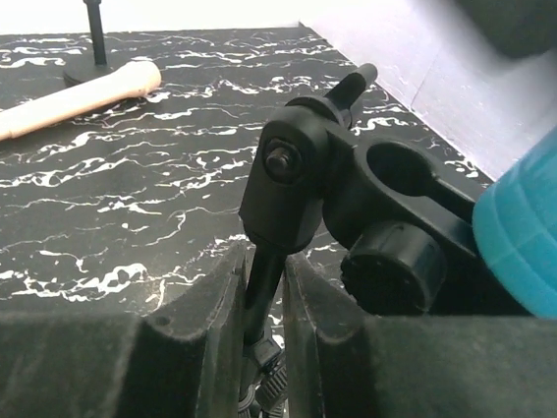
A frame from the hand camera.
Does the end effector need a leftward or rightward shift to align with the pale pink-beige microphone @ (x=72, y=99)?
left

How far left or right should I steer the arm to line up with the microphone stand @ (x=293, y=181), in cm?
right by 0.8

Project the fingertip-to-pale pink-beige microphone @ (x=72, y=99) vector onto the approach axis: how long is it, in cm? Digits only.
33.4

